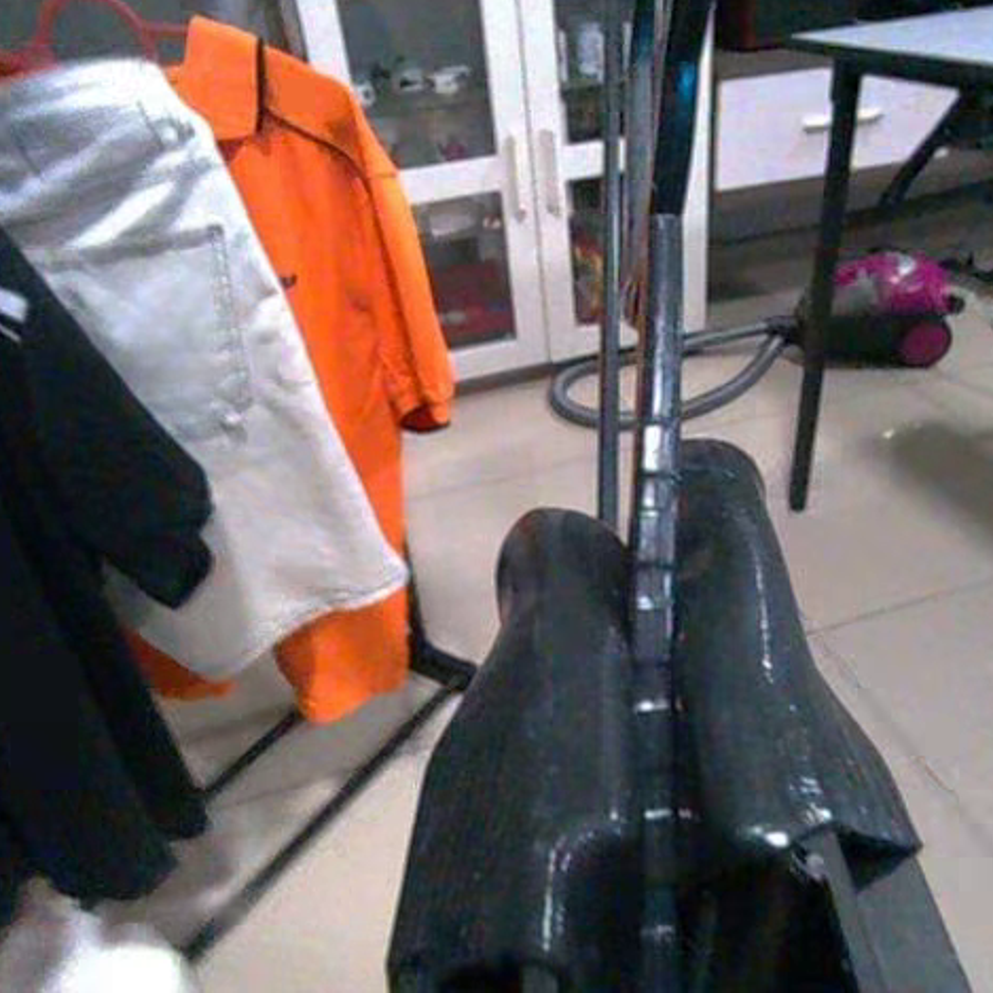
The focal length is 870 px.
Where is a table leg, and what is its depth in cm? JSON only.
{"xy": [845, 77], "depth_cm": 98.4}
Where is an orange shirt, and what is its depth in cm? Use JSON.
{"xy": [314, 176], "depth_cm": 63.6}
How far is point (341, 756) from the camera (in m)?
1.007
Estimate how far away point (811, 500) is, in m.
1.328
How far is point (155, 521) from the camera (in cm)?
55.7
